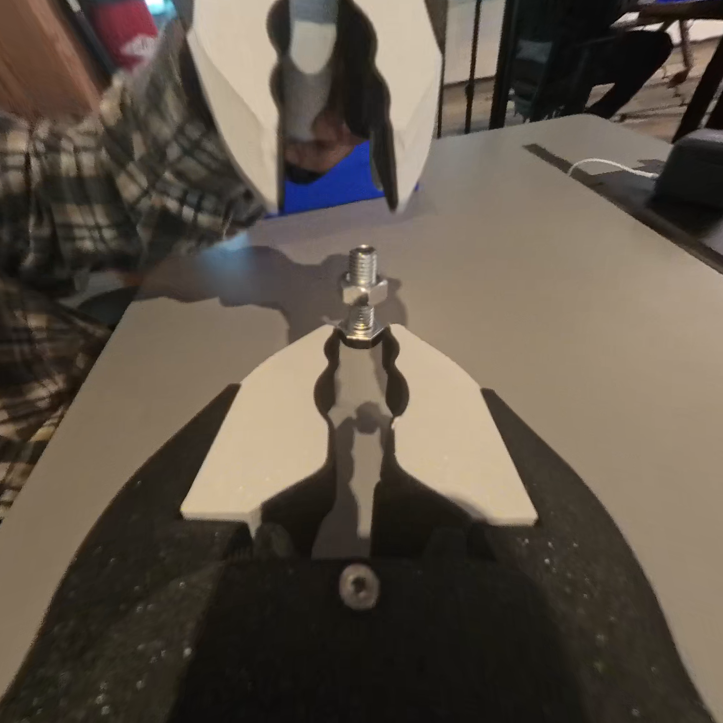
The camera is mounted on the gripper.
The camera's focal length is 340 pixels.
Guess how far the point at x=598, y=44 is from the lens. 165.9 cm
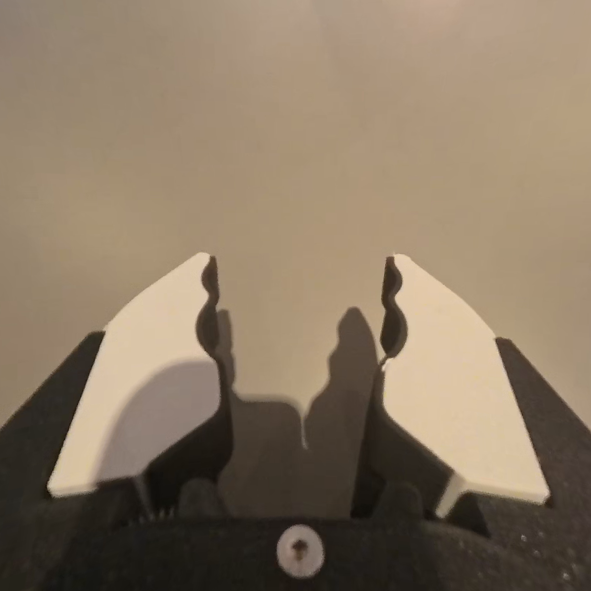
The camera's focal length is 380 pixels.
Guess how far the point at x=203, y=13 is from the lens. 29.7 cm
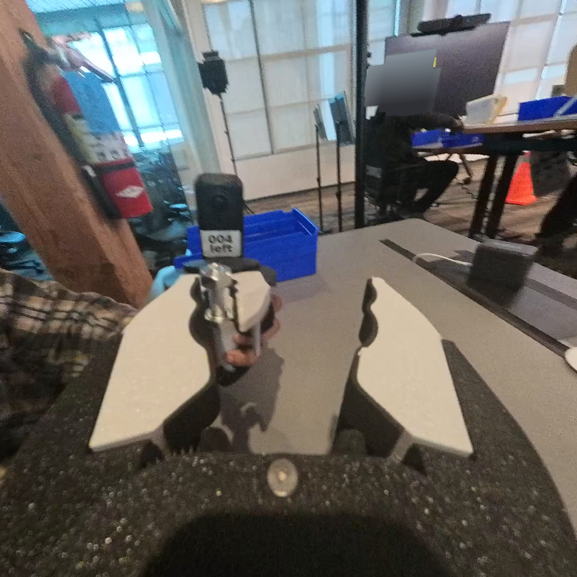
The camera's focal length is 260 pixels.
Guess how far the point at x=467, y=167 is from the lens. 396.0 cm
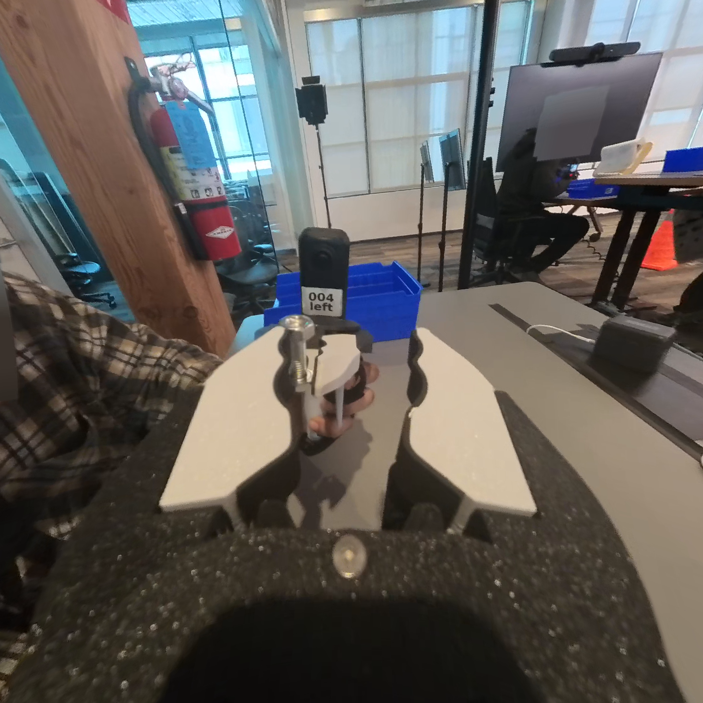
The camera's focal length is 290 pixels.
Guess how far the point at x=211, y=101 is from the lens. 390.8 cm
